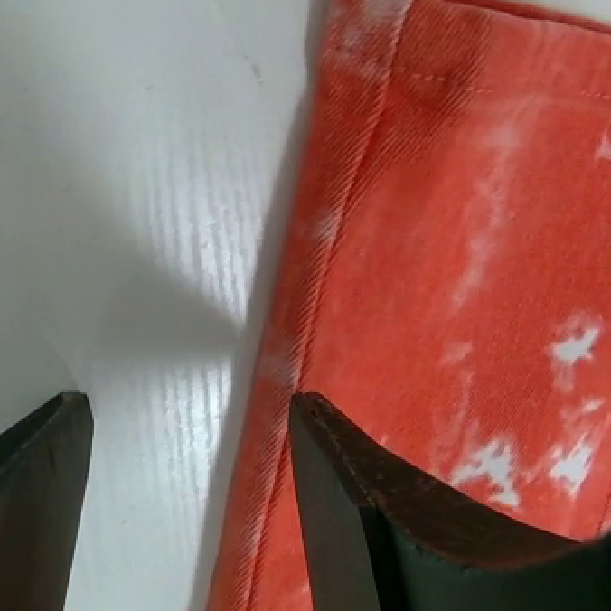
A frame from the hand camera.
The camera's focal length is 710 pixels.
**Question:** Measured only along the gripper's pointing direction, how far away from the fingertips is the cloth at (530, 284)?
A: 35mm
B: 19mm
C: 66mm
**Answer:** A

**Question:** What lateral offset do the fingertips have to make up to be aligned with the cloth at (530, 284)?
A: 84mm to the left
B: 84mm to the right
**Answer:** B

